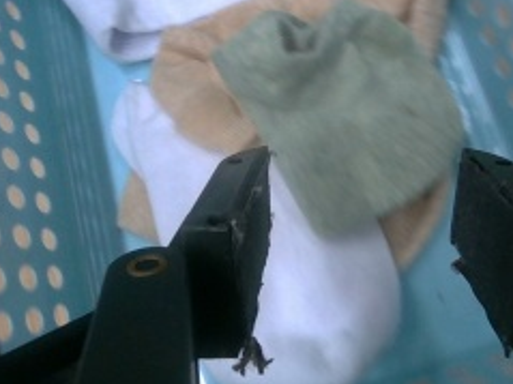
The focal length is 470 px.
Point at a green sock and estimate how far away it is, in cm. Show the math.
Pixel: (342, 91)
Endpoints: (298, 20), (406, 200)
Size in pixels = √((406 - 298)² + (200 - 20)²) = 210 px
Real size ≈ 7.5 cm
Depth = focal length × real size / size in pixels = 470 × 7.5 / 210 = 16.8 cm
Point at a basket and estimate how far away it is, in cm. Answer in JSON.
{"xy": [3, 170], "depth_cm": 16.6}
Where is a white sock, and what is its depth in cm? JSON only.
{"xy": [329, 316], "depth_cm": 17.0}
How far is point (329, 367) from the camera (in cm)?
16.7
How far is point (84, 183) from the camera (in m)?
0.20
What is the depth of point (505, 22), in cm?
18.0
